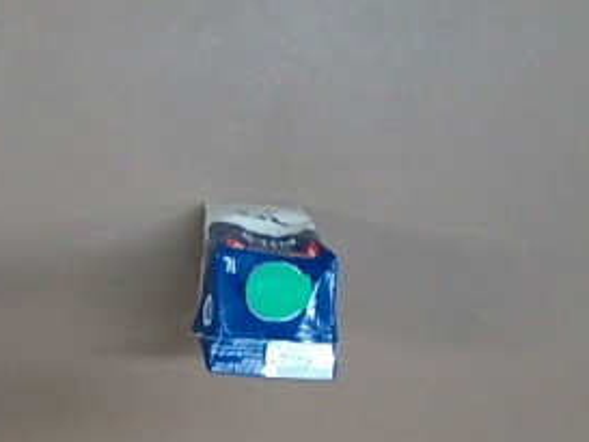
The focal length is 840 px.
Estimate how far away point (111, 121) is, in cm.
63.3
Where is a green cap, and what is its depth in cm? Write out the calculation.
Pixel: (275, 289)
Opposite edges: (247, 292), (311, 292)
Size in pixels = 311 - 247 = 64 px
Actual size ≈ 3.5 cm
Distance from the camera = focal length · actual size / size in pixels = 840 · 3.5 / 64 = 45.9 cm
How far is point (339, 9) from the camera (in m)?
0.624
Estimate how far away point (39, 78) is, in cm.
62.7
